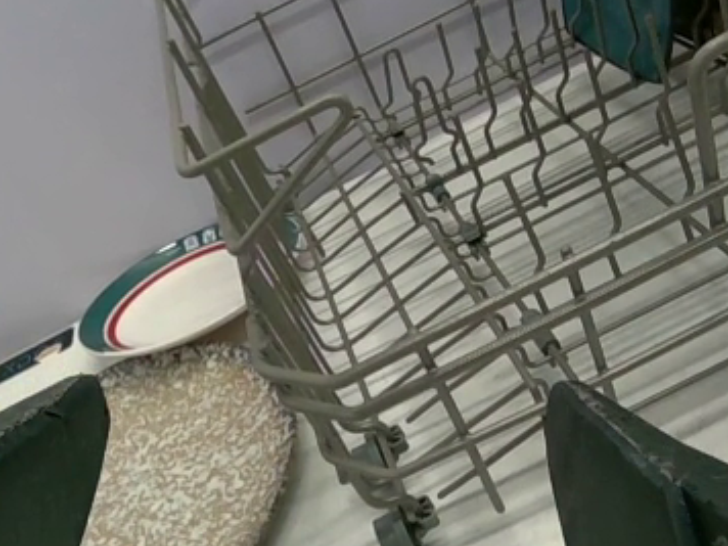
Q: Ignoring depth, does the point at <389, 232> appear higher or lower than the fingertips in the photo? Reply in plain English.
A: The point at <389, 232> is higher in the photo.
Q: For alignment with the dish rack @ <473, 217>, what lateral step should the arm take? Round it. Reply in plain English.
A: I'd say 4 inches right.
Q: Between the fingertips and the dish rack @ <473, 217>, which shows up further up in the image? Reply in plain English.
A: In the image, the dish rack @ <473, 217> appears further up.
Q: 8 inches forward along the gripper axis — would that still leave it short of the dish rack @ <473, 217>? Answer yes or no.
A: Yes
